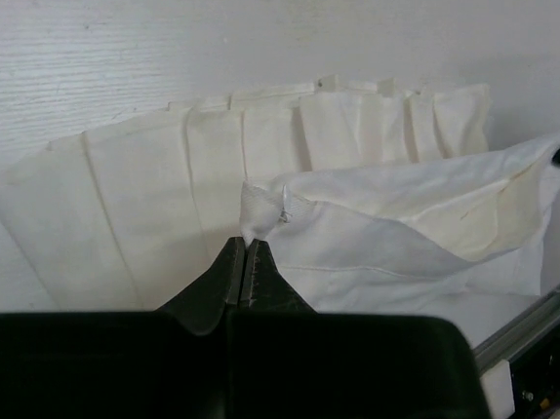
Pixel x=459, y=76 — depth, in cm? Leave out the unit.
40.0
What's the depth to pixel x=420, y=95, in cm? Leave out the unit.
36.5
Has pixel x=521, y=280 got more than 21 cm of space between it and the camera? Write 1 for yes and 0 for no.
1
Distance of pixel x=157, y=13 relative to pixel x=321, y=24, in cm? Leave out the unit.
13.2
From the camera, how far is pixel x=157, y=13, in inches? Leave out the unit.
9.3
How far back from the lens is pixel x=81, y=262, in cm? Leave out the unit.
22.0
